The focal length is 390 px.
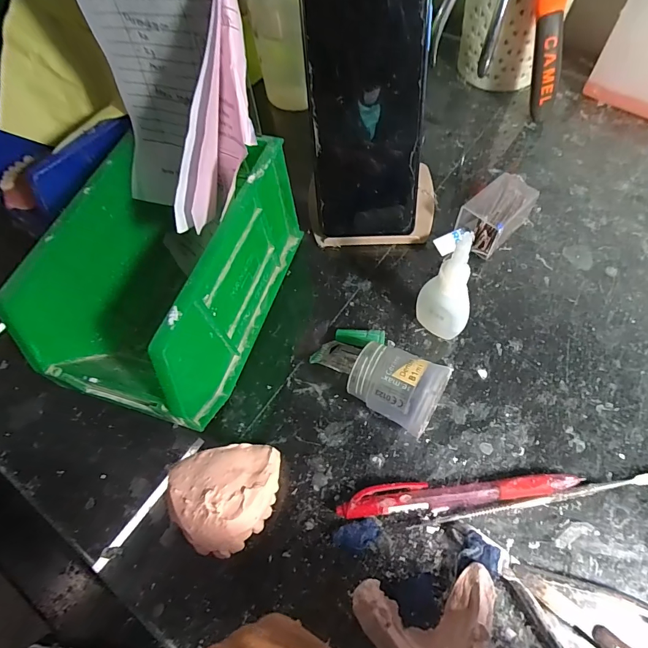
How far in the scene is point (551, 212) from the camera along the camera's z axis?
12.07 inches

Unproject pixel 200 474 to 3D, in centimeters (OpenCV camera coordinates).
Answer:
(-7.0, 8.6, 22.1)

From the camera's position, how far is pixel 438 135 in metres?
0.362

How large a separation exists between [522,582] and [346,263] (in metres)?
0.232

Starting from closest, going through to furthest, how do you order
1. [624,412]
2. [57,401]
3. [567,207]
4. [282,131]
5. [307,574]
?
1. [307,574]
2. [624,412]
3. [57,401]
4. [567,207]
5. [282,131]

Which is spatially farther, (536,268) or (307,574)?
(536,268)

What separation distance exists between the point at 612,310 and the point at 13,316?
1.207 feet

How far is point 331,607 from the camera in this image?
19.8 centimetres

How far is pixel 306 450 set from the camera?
240mm

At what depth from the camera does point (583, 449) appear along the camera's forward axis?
0.732ft

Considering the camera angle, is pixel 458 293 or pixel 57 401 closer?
pixel 458 293

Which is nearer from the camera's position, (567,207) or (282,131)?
(567,207)

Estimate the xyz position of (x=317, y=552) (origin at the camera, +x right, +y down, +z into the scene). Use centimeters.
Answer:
(-0.4, 12.8, 21.1)

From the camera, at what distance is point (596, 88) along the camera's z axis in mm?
350

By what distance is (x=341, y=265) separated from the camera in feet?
1.002

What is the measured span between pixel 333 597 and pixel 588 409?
190mm

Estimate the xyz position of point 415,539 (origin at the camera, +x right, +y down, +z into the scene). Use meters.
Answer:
(0.052, 0.122, 0.208)

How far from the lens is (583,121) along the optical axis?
35.1cm

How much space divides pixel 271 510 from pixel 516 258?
247 millimetres

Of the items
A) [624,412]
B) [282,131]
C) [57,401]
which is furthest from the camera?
[282,131]

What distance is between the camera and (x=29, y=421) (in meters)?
0.270

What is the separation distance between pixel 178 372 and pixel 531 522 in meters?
0.213

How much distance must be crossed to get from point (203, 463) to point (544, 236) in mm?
296
